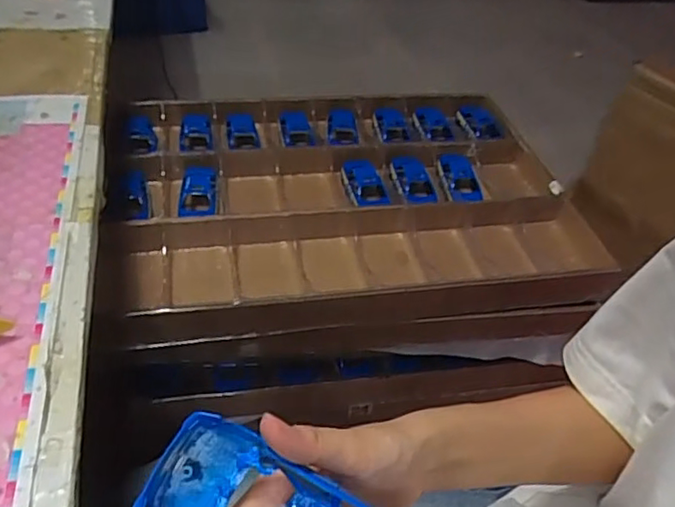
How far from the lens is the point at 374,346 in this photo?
741 millimetres

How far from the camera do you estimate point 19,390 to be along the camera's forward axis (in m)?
0.378

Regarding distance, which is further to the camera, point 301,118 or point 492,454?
point 301,118

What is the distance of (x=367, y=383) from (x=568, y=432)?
43.5cm

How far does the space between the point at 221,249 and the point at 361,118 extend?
406mm

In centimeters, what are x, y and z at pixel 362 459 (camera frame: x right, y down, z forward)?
(1.1, 9.0, 25.6)

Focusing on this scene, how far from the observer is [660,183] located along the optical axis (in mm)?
1048

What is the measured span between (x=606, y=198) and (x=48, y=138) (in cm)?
94.1

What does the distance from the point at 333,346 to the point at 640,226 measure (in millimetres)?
722

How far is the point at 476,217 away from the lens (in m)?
0.850

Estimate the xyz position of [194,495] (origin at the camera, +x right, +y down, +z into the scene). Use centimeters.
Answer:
(-6.0, 10.2, 24.8)

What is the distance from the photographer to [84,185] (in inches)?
21.06

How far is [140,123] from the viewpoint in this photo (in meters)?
0.891

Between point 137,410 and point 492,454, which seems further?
point 137,410

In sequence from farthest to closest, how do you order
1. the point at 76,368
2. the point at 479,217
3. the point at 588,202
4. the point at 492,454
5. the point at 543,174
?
1. the point at 588,202
2. the point at 543,174
3. the point at 479,217
4. the point at 76,368
5. the point at 492,454

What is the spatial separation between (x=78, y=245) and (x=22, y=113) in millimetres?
213

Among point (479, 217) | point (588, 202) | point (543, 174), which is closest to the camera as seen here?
point (479, 217)

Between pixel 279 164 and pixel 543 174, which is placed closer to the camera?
pixel 279 164

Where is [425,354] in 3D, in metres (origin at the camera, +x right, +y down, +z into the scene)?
(0.116, 0.135, 0.779)

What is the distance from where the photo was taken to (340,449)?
0.813 feet

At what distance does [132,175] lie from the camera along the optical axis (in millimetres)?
826

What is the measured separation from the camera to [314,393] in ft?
2.501

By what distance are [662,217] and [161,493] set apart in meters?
1.097
